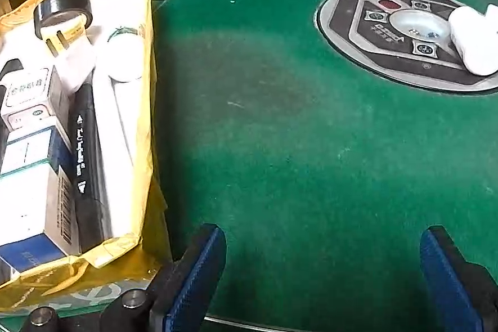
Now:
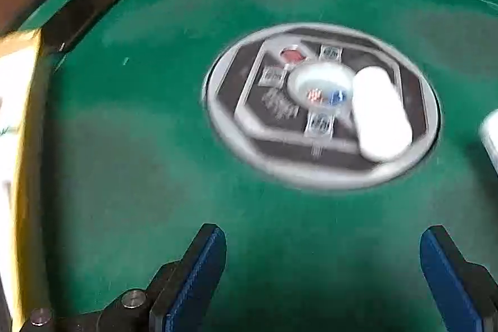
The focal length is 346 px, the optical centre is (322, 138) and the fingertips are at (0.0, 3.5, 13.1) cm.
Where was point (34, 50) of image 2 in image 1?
out of view
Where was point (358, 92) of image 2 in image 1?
[457, 21]
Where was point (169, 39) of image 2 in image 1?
out of view
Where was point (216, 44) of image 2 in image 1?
out of view
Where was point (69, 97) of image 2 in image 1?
[178, 25]
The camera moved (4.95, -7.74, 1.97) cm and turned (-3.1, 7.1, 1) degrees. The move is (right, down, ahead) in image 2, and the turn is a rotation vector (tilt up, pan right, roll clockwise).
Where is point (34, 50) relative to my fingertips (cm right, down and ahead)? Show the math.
Match in image 1: out of view, so can't triangulate
Depth by eye ~ 20.3 cm
Right of the camera ~ -23.7 cm
Down from the camera ~ -7.2 cm
From the fingertips = (right, down, depth) - fingertips = (-23.7, -7.2, 20.3) - (0.0, 3.5, 13.1) = (-23.7, -10.7, 7.2) cm
Between the fingers? no
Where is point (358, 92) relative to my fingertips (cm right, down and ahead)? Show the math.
Match in image 1: (457, 21)
Lens distortion: too large to triangulate
Depth by eye ~ 23.9 cm
Right of the camera = (x - centre x) * depth / focal length = (358 - 322) * 23.9 / 346 = 2.5 cm
Down from the camera = (y - centre y) * depth / focal length = (92 - 138) * 23.9 / 346 = -3.2 cm
From the fingertips = (right, down, depth) - fingertips = (2.5, -3.2, 23.9) - (0.0, 3.5, 13.1) = (2.5, -6.7, 10.8) cm
Between the fingers? no
